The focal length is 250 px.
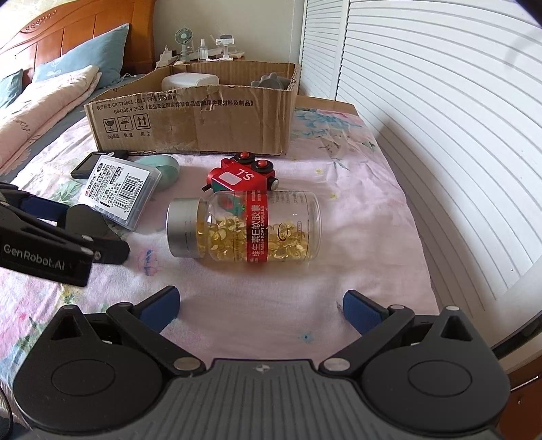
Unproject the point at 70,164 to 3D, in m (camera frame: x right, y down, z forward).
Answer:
(-0.278, -0.082, 0.265)

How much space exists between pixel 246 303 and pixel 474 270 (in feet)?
1.037

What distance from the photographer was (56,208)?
0.171 m

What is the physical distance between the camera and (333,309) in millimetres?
147

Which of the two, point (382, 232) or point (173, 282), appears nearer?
point (173, 282)

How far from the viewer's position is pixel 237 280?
16.0 centimetres

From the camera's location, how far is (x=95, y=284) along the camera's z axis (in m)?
0.148

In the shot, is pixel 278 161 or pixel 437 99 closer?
pixel 278 161

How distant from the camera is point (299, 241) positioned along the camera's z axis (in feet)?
0.489

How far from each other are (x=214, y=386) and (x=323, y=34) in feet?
3.905

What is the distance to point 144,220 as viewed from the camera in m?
0.197

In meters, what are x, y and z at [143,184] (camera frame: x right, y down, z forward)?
(-0.103, -0.030, 0.188)

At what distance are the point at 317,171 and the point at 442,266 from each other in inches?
10.49

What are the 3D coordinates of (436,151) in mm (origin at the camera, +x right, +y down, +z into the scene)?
(269, -115, 340)

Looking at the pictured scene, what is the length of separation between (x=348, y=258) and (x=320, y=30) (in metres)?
1.151

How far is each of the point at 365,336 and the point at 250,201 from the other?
0.332 feet

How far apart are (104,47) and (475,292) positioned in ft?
5.224

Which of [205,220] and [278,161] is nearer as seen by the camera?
[205,220]

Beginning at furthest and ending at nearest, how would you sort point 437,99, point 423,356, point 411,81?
point 411,81
point 437,99
point 423,356

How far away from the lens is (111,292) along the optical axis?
145 millimetres

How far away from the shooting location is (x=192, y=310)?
143 mm

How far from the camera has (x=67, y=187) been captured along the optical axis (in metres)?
0.229

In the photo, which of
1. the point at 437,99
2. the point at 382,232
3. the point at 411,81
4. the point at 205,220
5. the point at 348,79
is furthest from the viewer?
the point at 348,79
